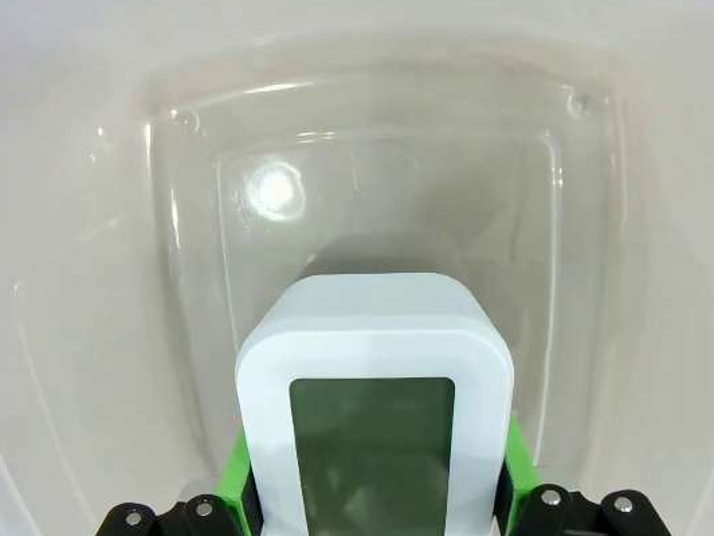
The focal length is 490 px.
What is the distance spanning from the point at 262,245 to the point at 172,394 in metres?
0.076

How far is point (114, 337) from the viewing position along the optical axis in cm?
18.0

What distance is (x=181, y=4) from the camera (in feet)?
0.462

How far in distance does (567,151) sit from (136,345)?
17.4cm

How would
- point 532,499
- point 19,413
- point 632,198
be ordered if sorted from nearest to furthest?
point 532,499
point 632,198
point 19,413

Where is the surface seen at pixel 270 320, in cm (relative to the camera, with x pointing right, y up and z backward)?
(-1.9, -1.2, -10.8)

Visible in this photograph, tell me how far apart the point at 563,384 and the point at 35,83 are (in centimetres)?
23.4

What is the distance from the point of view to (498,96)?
143 millimetres

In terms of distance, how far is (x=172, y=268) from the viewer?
6.58 inches

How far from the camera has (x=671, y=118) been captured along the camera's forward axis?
0.135 m

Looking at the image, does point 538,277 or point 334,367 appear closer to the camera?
point 334,367

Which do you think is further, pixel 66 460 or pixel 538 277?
pixel 66 460

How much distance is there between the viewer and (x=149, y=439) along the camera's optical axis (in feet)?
0.635

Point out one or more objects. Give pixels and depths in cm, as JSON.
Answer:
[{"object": "bare white clock", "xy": [372, 434], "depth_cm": 10.6}]

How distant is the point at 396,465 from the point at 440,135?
9.9 centimetres

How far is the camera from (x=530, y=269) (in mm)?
158

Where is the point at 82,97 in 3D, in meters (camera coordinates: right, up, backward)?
(-0.100, 0.064, -0.152)

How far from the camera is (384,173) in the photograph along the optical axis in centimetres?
15.4
